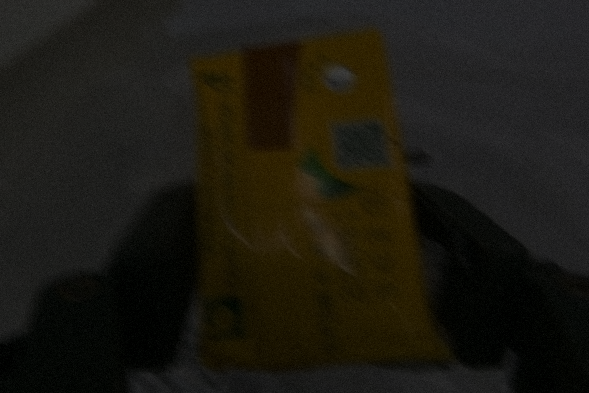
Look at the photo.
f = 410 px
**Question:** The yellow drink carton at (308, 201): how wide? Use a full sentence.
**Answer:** The yellow drink carton at (308, 201) measures 3.8 centimetres across.

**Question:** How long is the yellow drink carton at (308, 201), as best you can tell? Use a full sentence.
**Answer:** Measured end to end, the yellow drink carton at (308, 201) is approximately 6.2 centimetres.

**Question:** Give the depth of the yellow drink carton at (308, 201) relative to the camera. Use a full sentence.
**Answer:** The camera is separated from the yellow drink carton at (308, 201) by 7.3 centimetres.

